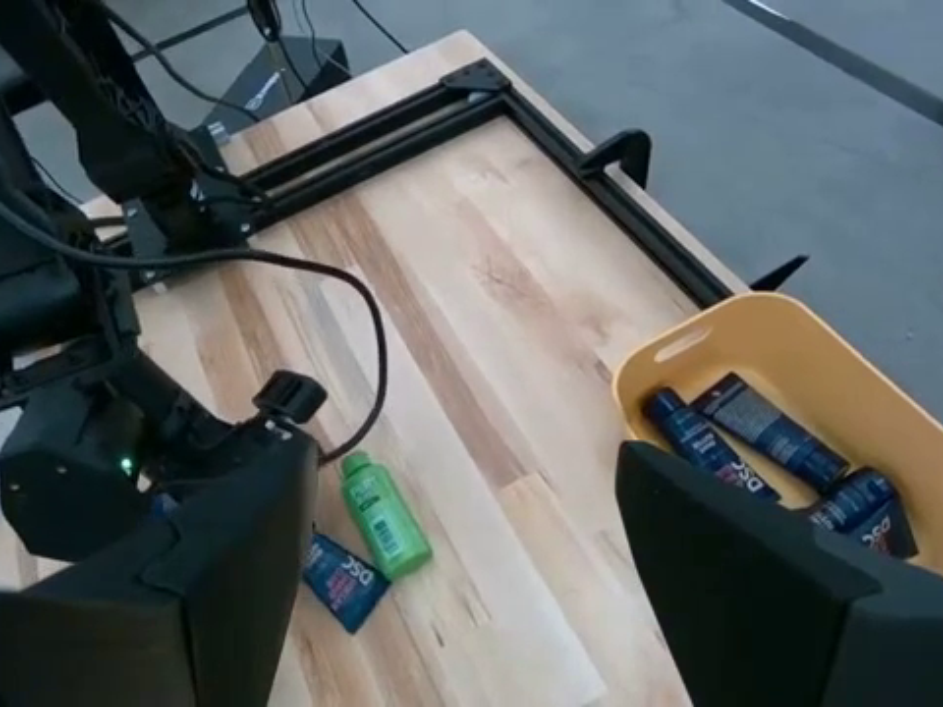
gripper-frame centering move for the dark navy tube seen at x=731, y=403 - 22.5 cm to the right; 14.0 cm down
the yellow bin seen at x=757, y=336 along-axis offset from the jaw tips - 33.8 cm
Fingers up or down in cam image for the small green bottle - down
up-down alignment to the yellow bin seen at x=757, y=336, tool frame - 9.2 cm down
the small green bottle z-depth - 45.9 cm
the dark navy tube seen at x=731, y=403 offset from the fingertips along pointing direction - 32.8 cm
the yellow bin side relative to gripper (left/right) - right
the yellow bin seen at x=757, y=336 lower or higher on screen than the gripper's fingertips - higher
